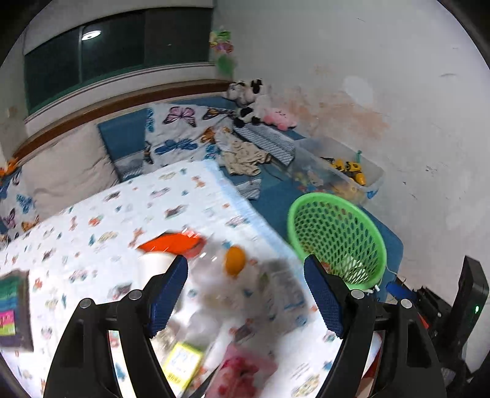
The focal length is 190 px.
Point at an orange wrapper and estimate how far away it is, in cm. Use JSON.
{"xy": [171, 245], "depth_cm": 25.9}
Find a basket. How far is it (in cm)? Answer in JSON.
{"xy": [337, 232], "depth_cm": 51.0}
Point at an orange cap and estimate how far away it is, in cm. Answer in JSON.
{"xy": [234, 257], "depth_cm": 26.8}
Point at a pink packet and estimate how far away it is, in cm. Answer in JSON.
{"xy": [245, 370], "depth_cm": 17.8}
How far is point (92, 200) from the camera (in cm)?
40.8
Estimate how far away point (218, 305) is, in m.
0.267
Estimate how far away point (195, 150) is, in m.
1.064
